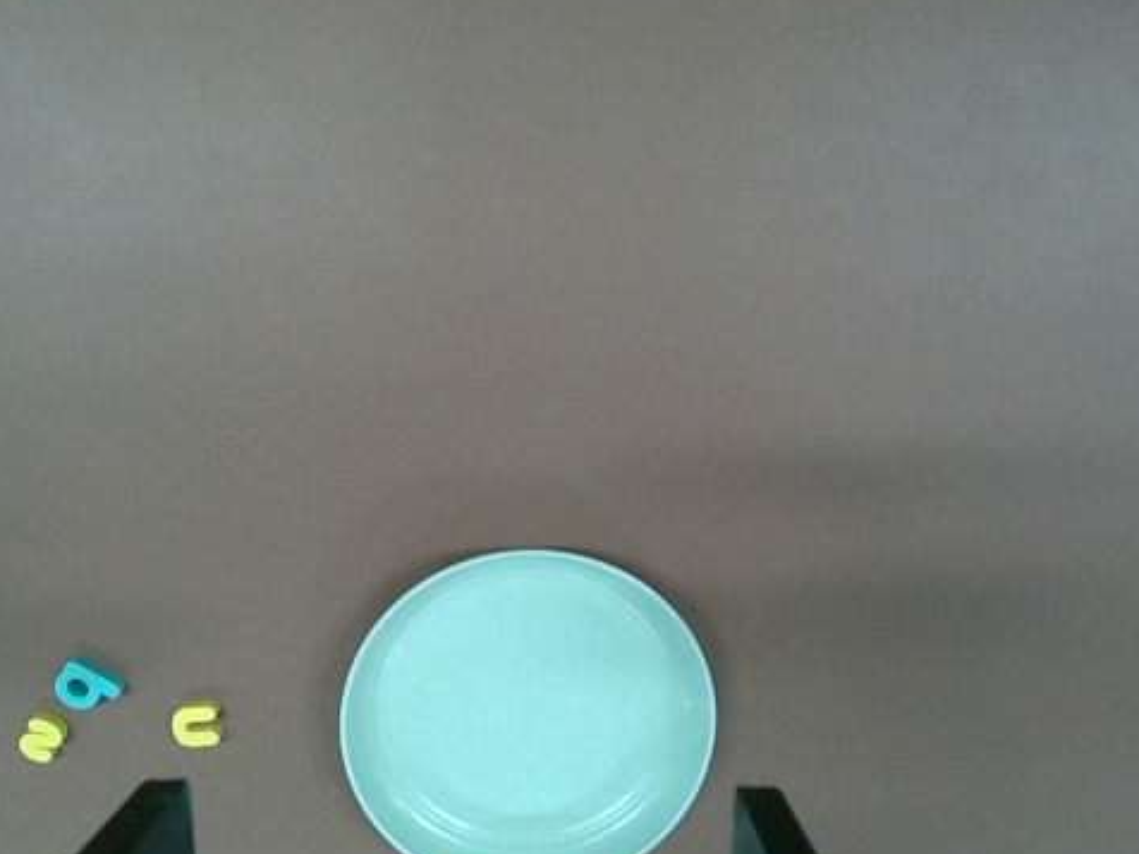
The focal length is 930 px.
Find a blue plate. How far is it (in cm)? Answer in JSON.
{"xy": [530, 716], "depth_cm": 50.9}
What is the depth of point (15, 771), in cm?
50.9
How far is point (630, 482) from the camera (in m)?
0.49
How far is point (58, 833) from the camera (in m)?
0.52
